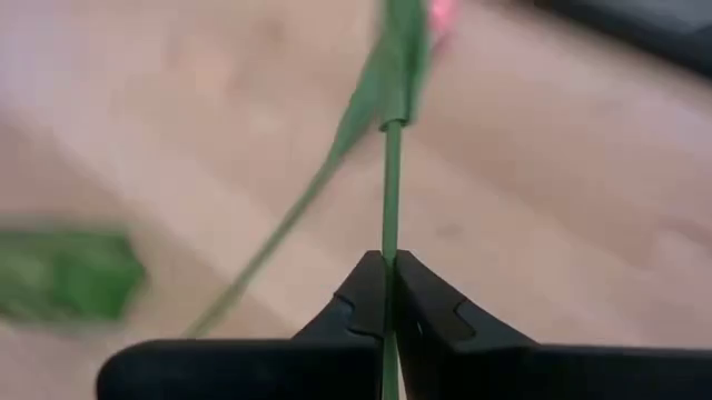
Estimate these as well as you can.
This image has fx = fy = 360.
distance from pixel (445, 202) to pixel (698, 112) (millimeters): 197
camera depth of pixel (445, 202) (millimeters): 241
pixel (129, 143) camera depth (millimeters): 274
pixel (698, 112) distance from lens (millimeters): 254
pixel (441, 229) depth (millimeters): 234
